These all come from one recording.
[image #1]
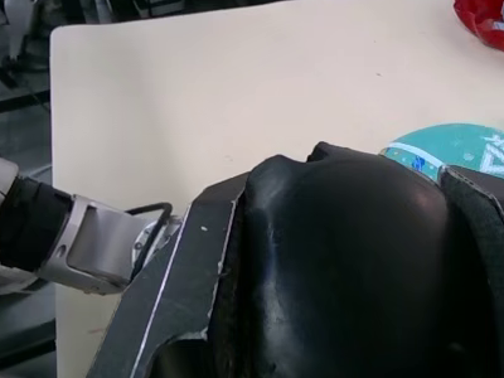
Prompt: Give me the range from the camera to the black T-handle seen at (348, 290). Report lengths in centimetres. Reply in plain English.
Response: The black T-handle seen at (348, 290) lies at roughly 6.9 centimeters from the camera.

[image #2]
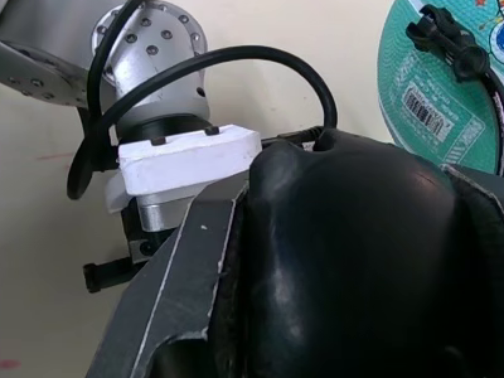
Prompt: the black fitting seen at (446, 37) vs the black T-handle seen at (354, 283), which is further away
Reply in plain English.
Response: For the black fitting seen at (446, 37) versus the black T-handle seen at (354, 283), the deeper object is the black fitting.

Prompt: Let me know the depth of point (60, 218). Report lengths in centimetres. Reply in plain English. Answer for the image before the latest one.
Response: Point (60, 218) lies at roughly 34.3 centimeters from the camera.

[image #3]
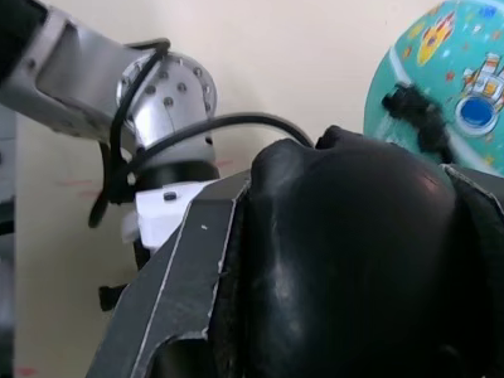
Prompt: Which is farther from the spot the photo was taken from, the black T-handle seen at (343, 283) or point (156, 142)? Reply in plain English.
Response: Of the black T-handle seen at (343, 283) and point (156, 142), the more remote from the camera is point (156, 142).

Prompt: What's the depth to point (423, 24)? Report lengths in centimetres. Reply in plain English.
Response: In this image, the depth of point (423, 24) is roughly 26.5 centimeters.

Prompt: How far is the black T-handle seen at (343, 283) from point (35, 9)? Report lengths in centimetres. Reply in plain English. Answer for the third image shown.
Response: The straight-line distance between the black T-handle seen at (343, 283) and point (35, 9) is 25.8 centimeters.

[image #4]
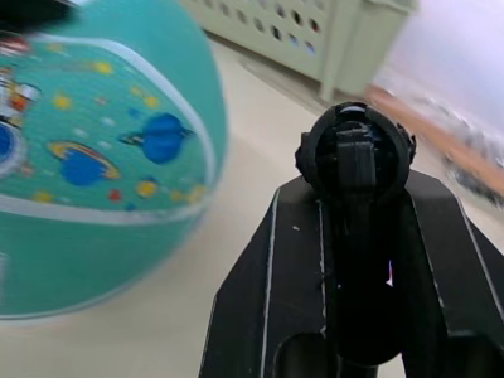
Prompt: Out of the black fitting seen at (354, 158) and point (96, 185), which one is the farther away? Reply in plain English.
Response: Between the black fitting seen at (354, 158) and point (96, 185), the one lying at greater depth is point (96, 185).

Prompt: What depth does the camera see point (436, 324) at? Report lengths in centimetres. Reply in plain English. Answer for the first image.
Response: Point (436, 324) has a depth from the camera of 6.8 centimeters.

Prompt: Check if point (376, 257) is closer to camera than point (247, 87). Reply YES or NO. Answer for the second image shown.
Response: YES

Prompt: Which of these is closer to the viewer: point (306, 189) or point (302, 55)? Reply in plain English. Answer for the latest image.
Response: Between point (306, 189) and point (302, 55), the one more in the foreground is point (306, 189).

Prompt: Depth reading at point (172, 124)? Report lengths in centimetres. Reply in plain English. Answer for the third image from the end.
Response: From where the picture was taken, point (172, 124) is about 23.4 centimeters away.

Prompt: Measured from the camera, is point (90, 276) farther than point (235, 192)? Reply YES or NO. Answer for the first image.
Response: YES

